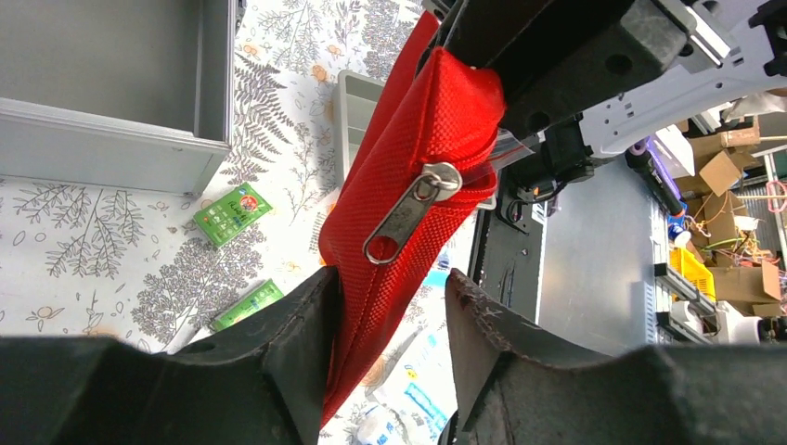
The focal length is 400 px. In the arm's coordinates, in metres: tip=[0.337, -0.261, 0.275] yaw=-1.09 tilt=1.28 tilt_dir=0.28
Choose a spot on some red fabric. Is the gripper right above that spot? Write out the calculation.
Red fabric: pixel (438, 113)
Where the gripper would land: (229, 329)
Error right in the image ~ -0.025 m (measured parallel to the ground, though from here the point appears right of the landing spot)
Error up in the image ~ 0.026 m
Image right, in the arm's axes = (cos(yaw), sin(yaw)) = (cos(-1.09), sin(-1.09)) = (0.462, -0.887)
Image up, in the arm's axes = (-sin(yaw), cos(yaw)) = (0.887, 0.462)
Move = error right * image right + error up * image up = -0.025 * (0.462, -0.887) + 0.026 * (0.887, 0.462) = (0.012, 0.034) m
Target = tip + move = (0.337, -0.261) + (0.012, 0.034) = (0.349, -0.227) m
Distance to move = sqrt(0.012**2 + 0.034**2) = 0.036 m
Lined up (within 0.02 m)? 0.036 >= 0.02, so no
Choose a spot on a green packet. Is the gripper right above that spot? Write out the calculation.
Green packet: pixel (222, 220)
Where the gripper would land: (229, 329)
Error right in the image ~ -0.023 m
Error up in the image ~ 0.091 m
Image right, in the arm's axes = (cos(yaw), sin(yaw)) = (cos(-1.09), sin(-1.09)) = (0.462, -0.887)
Image up, in the arm's axes = (-sin(yaw), cos(yaw)) = (0.887, 0.462)
Move = error right * image right + error up * image up = -0.023 * (0.462, -0.887) + 0.091 * (0.887, 0.462) = (0.070, 0.062) m
Target = tip + move = (0.337, -0.261) + (0.070, 0.062) = (0.407, -0.199) m
Distance to move = sqrt(0.070**2 + 0.062**2) = 0.094 m
Lined up (within 0.02 m)? 0.094 >= 0.02, so no
